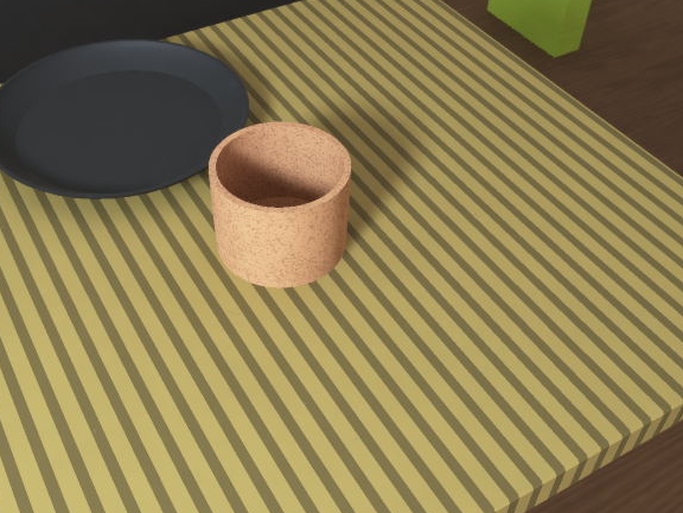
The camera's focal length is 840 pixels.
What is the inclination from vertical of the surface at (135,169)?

~90 deg

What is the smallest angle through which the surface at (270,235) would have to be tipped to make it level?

~90 deg

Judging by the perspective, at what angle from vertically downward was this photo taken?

~45 deg

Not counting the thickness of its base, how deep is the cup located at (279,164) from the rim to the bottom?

~6.7 centimeters

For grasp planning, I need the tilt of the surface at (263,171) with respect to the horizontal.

~89 deg

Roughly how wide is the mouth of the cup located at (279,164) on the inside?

~8.7 centimeters

